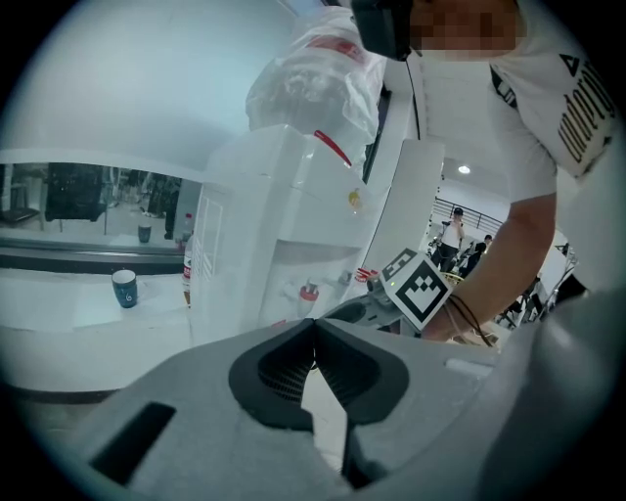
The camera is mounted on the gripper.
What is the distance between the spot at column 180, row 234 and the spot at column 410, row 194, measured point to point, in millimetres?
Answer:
1706 millimetres
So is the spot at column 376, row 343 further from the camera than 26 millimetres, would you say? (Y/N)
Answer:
Y
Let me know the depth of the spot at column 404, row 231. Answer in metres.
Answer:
1.180 metres
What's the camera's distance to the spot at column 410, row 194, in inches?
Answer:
45.1 inches
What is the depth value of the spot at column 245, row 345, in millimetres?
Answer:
62 millimetres
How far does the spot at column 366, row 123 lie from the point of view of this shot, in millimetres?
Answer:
237 millimetres
